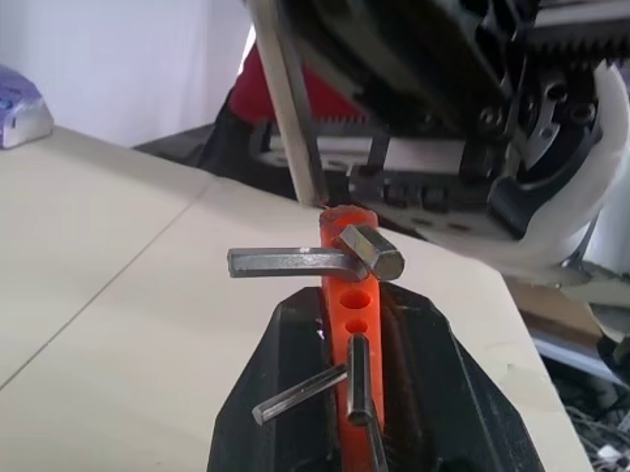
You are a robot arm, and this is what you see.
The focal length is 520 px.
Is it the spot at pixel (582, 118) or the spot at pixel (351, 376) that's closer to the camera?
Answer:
Of the spot at pixel (582, 118) and the spot at pixel (351, 376), the one in front from the camera's view is the spot at pixel (351, 376).
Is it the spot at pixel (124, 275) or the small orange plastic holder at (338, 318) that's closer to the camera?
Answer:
Of the spot at pixel (124, 275) and the small orange plastic holder at (338, 318), the one in front from the camera's view is the small orange plastic holder at (338, 318).
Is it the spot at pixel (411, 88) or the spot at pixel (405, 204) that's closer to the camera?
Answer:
Of the spot at pixel (411, 88) and the spot at pixel (405, 204), the one in front from the camera's view is the spot at pixel (411, 88).
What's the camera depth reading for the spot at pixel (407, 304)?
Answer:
The scene depth at the spot at pixel (407, 304) is 8.2 cm.
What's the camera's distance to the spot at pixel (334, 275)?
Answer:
The depth of the spot at pixel (334, 275) is 7.7 cm.
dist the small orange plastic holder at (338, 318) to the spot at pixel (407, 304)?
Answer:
A straight line from the small orange plastic holder at (338, 318) to the spot at pixel (407, 304) would be 1.4 cm long.
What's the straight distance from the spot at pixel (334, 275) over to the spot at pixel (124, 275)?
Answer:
Taking depth into account, the spot at pixel (334, 275) and the spot at pixel (124, 275) are 37.3 cm apart.
